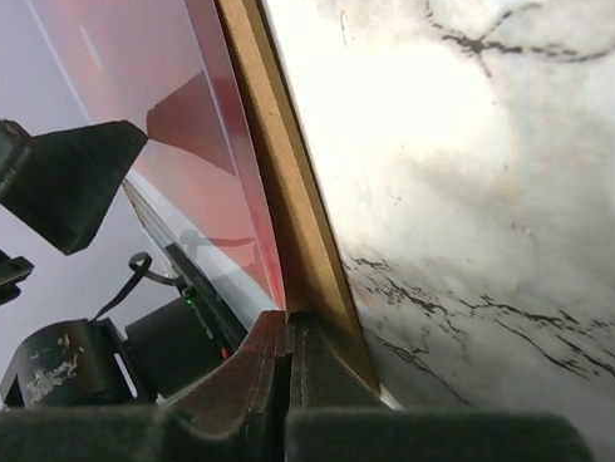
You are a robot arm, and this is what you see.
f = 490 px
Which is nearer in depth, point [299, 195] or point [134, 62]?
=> point [299, 195]
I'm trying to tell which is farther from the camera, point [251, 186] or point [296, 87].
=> point [251, 186]
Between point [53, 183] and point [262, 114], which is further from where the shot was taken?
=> point [53, 183]
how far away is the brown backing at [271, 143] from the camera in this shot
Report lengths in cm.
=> 10.8 cm
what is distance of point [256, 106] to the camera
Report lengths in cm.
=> 10.4 cm
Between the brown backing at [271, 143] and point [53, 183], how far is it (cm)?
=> 17.9 cm
